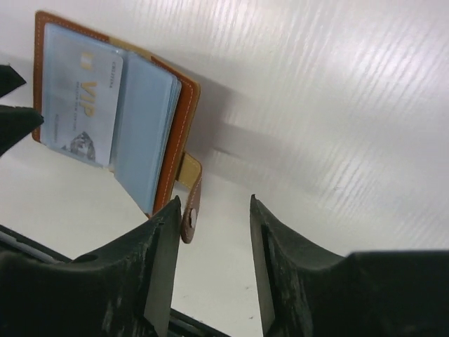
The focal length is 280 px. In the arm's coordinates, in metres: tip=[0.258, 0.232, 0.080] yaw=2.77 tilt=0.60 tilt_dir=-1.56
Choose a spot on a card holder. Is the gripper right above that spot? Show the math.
Card holder: at (117, 108)
Where the gripper would land: (238, 171)
Offset right in the picture ≈ -0.086 m
Offset up in the picture ≈ 0.046 m
Picture right, in the arm's axes = (cos(yaw), sin(yaw)) = (cos(2.77), sin(2.77)) = (-0.932, 0.363)
Picture up, in the arm's axes = (-sin(yaw), cos(yaw)) = (-0.363, -0.932)
Move = offset right × picture right + offset up × picture up = -0.086 × (-0.932, 0.363) + 0.046 × (-0.363, -0.932) = (0.063, -0.074) m
Target = tip + move = (0.258, 0.232) + (0.063, -0.074) = (0.321, 0.158) m
Distance to move = √(0.063² + (-0.074)²) = 0.097 m
Lined up (within 0.02 m)? 0.097 ≥ 0.02, so no
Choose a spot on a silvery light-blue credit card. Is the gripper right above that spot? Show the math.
Silvery light-blue credit card: at (81, 76)
Where the gripper would land: (238, 171)
Offset right in the picture ≈ -0.111 m
Offset up in the picture ≈ 0.068 m
Picture right, in the arm's axes = (cos(yaw), sin(yaw)) = (cos(2.77), sin(2.77)) = (-0.932, 0.363)
Picture up, in the arm's axes = (-sin(yaw), cos(yaw)) = (-0.363, -0.932)
Move = offset right × picture right + offset up × picture up = -0.111 × (-0.932, 0.363) + 0.068 × (-0.363, -0.932) = (0.079, -0.104) m
Target = tip + move = (0.258, 0.232) + (0.079, -0.104) = (0.337, 0.128) m
Distance to move = √(0.079² + (-0.104)²) = 0.131 m
Lined up (within 0.02 m)? 0.131 ≥ 0.02, so no
